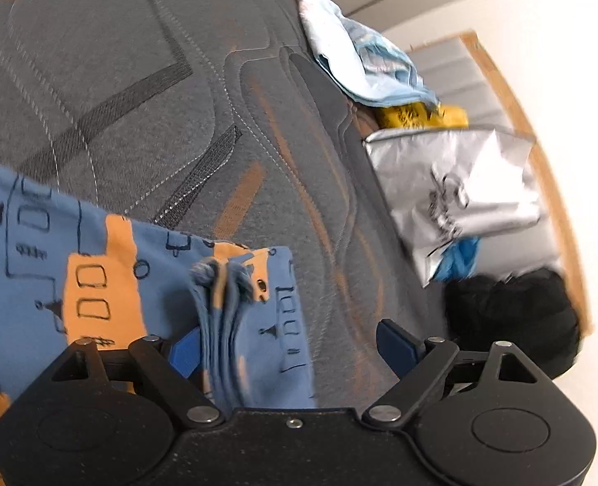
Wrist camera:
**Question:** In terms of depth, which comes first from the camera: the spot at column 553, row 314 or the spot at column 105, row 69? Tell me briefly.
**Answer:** The nearer one is the spot at column 105, row 69.

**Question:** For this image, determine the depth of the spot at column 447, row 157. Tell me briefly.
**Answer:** That's 52.5 centimeters.

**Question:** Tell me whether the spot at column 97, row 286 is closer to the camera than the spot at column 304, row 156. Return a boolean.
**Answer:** True

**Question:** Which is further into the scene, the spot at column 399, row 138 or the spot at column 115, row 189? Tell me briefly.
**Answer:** The spot at column 399, row 138 sits farther back.

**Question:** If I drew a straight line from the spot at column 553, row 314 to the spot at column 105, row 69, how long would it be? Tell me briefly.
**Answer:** 89.4 centimeters or so.

